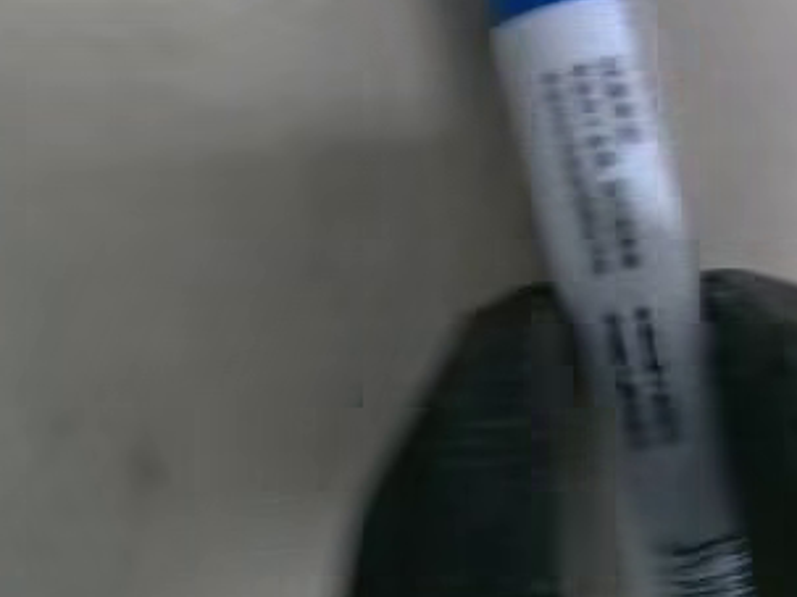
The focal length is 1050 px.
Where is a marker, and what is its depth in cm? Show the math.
Location: (569, 46)
Endpoints: (556, 282), (692, 248)
Apparent span = sqrt((692 - 556)^2 + (282 - 248)^2) = 140 px
True span ≈ 1.3 cm
Distance = focal length * true span / apparent span = 1050 * 1.3 / 140 = 9.8 cm
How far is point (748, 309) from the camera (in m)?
0.090
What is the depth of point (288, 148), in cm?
10.4
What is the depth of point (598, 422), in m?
0.096
